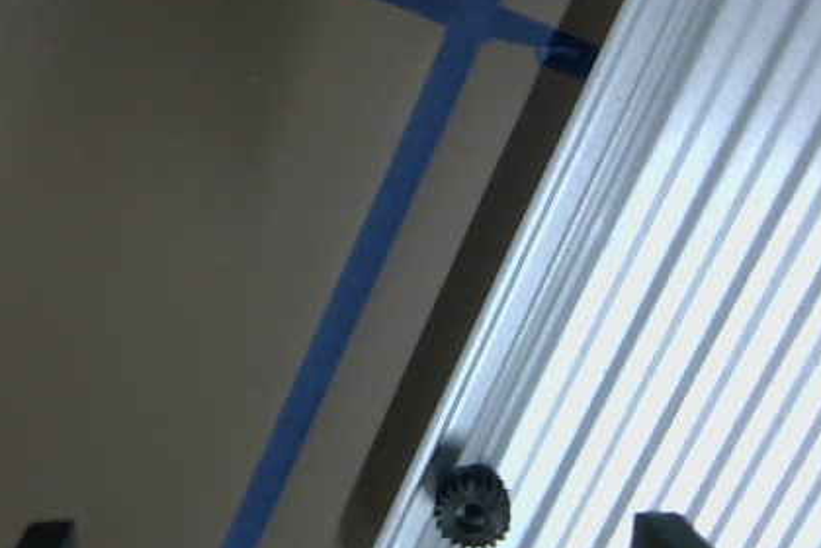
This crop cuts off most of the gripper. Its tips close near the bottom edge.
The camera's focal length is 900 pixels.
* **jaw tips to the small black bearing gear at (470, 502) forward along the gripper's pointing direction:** 0.089m.
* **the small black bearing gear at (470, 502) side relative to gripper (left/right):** Right.
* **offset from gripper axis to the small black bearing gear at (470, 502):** Right 0.040m, then down 0.031m.
